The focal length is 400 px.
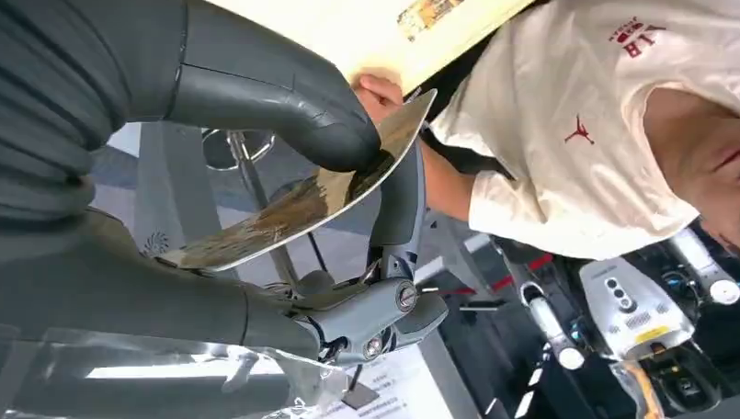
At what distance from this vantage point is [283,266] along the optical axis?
143.4 cm

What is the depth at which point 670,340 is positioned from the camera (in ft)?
4.773

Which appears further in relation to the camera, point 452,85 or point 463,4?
point 452,85

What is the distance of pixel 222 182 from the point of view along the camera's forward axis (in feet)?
6.174

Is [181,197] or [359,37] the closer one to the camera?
[359,37]

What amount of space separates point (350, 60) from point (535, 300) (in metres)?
1.552

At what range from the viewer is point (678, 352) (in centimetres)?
147.1

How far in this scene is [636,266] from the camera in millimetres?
1521

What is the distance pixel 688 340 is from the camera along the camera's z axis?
147.9cm

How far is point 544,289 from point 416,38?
1521mm

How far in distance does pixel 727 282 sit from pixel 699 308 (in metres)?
0.135

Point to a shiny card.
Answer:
(297,206)

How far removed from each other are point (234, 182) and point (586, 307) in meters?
1.640

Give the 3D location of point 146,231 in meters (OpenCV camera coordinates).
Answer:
(-0.651, 0.063, 1.143)

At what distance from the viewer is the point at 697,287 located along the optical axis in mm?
1480

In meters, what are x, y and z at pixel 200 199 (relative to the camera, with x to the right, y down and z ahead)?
(-0.537, -0.031, 1.253)

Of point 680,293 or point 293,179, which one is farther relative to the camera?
point 293,179

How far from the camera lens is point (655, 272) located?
153.5cm
